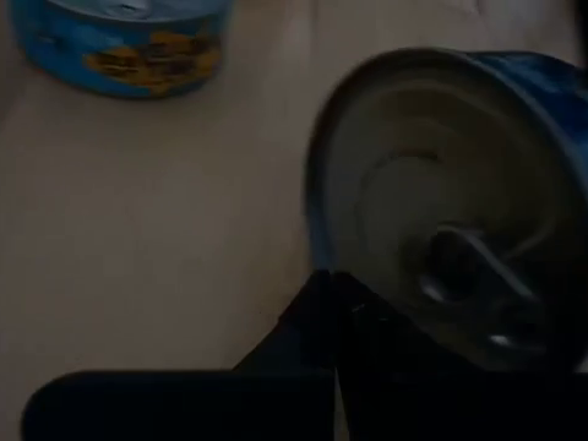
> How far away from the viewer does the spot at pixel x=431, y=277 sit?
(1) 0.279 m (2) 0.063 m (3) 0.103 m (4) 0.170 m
3
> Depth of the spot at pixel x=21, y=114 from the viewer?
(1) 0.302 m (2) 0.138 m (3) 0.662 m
2
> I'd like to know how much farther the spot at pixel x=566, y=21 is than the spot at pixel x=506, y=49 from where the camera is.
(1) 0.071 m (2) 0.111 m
1
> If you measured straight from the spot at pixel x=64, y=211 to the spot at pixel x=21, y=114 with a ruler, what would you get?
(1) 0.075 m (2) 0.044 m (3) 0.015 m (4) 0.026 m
2
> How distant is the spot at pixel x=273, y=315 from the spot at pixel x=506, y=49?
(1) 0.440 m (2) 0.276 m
2
